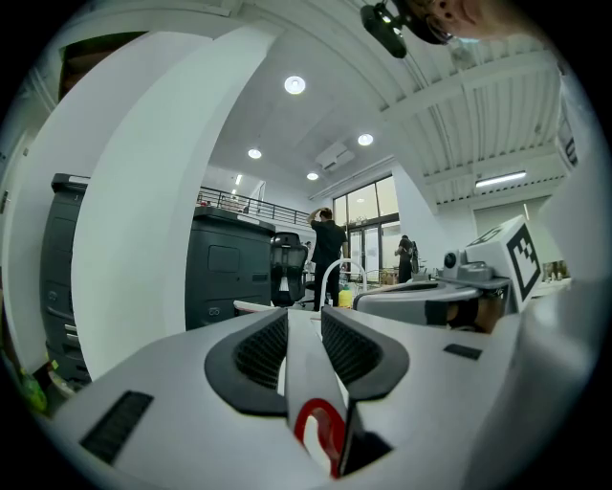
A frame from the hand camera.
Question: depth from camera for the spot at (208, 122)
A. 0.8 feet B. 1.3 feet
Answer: A.

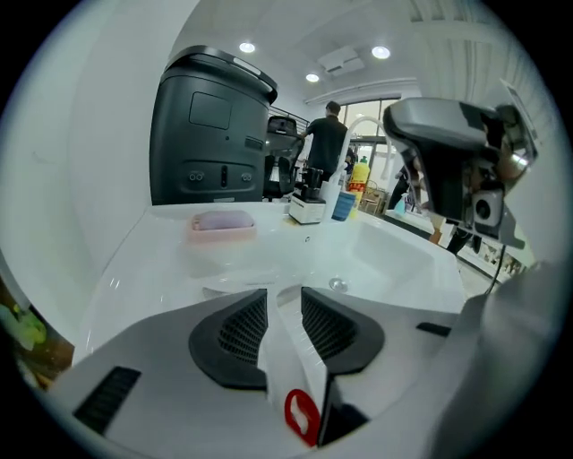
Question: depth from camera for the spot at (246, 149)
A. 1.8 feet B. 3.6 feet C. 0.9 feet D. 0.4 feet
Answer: A.

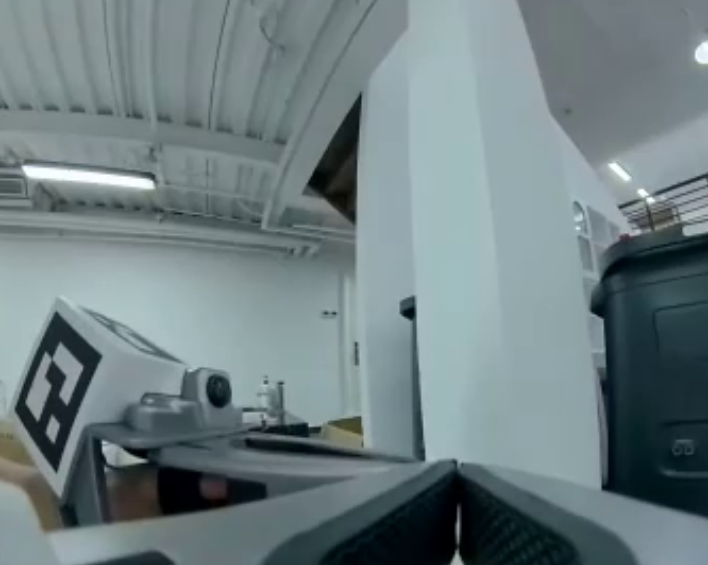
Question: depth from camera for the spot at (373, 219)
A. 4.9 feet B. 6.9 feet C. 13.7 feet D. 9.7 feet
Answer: A.

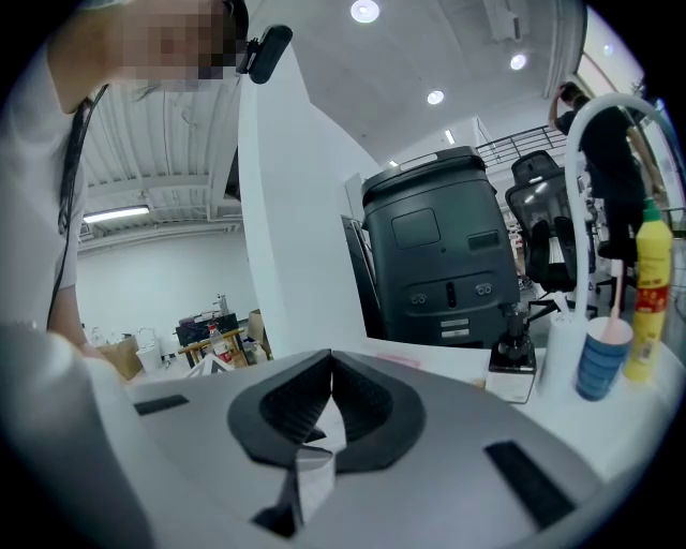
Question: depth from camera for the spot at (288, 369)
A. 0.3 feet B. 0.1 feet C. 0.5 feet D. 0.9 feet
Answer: A.

